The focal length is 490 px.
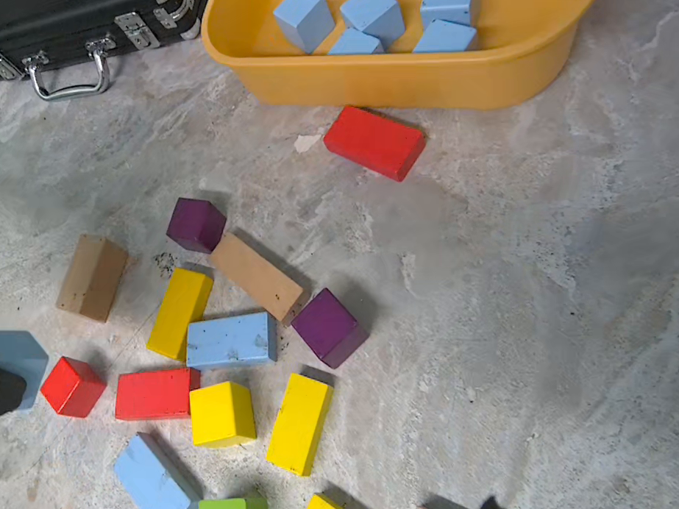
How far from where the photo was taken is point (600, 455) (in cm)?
27.1

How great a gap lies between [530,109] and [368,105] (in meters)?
0.10

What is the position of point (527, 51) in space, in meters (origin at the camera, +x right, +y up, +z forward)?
(0.089, 0.096, 0.283)

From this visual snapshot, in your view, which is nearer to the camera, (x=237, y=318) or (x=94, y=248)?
(x=237, y=318)

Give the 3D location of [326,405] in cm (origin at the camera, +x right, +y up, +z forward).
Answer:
(-1.0, -8.3, 30.0)

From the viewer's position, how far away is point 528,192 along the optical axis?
325 millimetres

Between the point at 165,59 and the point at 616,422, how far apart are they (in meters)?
0.42

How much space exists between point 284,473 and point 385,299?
115mm

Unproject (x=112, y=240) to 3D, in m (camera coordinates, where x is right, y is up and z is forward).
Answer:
(-0.191, 0.012, 0.389)

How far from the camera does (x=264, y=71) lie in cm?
33.4

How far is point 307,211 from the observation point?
35.5 cm

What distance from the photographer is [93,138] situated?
17.27 inches

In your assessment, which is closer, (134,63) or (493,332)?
(493,332)

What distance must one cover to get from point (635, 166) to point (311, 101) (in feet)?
0.63

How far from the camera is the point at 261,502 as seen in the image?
28.5 cm

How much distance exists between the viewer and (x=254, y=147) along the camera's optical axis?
1.268ft

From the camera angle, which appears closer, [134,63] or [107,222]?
[107,222]

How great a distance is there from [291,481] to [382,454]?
0.06m

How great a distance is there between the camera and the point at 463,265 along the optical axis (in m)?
0.32

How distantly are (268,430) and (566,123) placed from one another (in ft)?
0.81

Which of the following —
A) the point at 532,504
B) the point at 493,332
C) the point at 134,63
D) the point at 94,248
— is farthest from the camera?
the point at 134,63

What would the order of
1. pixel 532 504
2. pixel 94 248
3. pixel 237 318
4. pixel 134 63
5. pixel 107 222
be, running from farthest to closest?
1. pixel 134 63
2. pixel 107 222
3. pixel 94 248
4. pixel 237 318
5. pixel 532 504

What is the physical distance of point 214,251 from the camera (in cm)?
34.6
